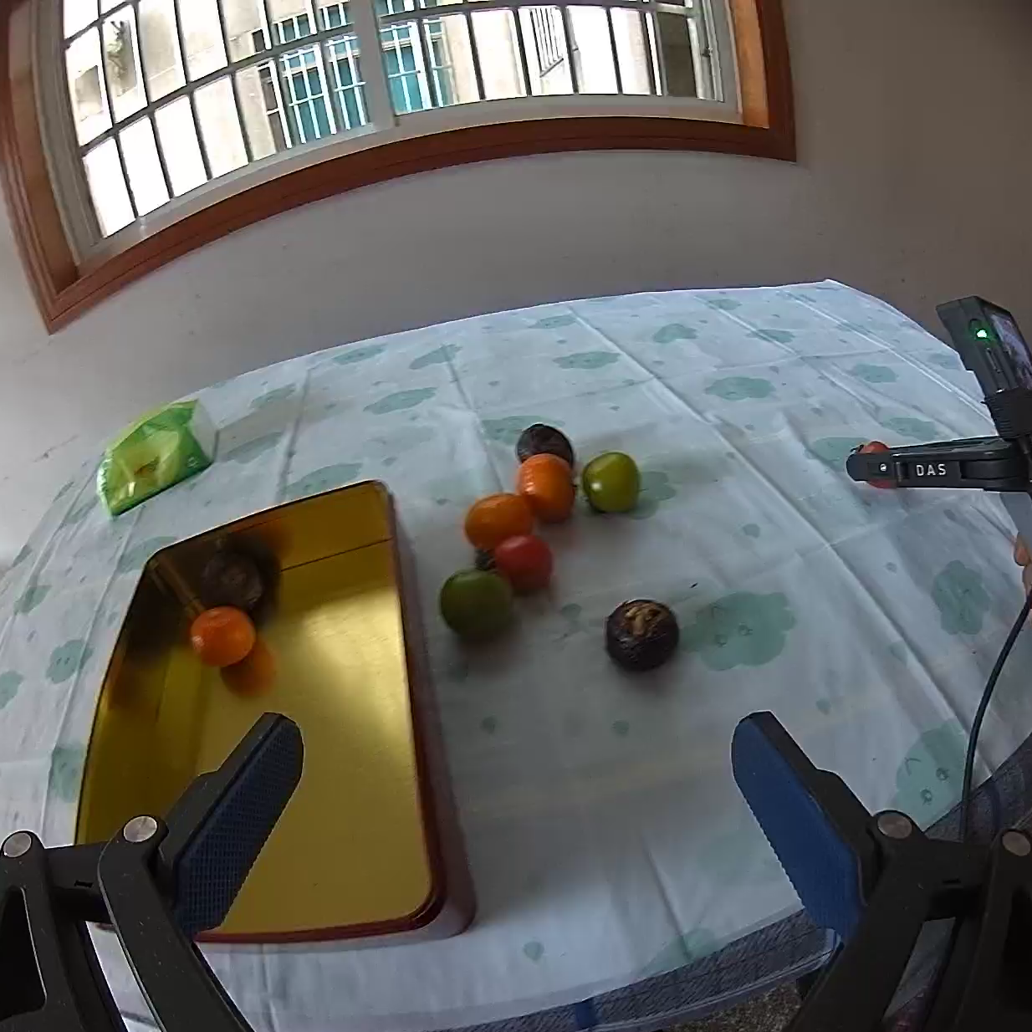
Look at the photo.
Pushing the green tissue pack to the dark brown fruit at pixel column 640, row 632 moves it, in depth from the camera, closer
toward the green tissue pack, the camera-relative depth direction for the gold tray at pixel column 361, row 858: farther
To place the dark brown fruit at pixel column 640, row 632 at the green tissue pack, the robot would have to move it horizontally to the left in the image.
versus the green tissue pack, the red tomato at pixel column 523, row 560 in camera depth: closer
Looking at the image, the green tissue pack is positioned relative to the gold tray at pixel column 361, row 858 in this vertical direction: up.
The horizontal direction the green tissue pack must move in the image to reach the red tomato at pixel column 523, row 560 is right.
